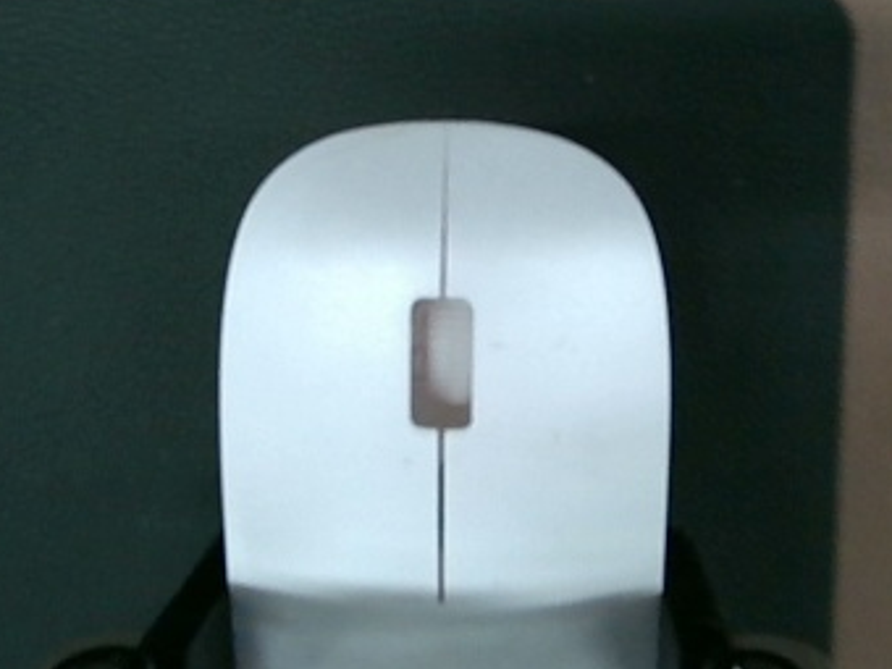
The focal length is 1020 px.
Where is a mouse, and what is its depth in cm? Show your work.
Pixel: (447, 350)
Opposite edges: (221, 484), (667, 484)
Span in pixels = 667 - 221 = 446 px
Real span ≈ 5.9 cm
Depth = focal length × real span / span in pixels = 1020 × 5.9 / 446 = 13.5 cm
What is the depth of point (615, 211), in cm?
13.1
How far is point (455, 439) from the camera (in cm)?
13.2
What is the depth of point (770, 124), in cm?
16.4
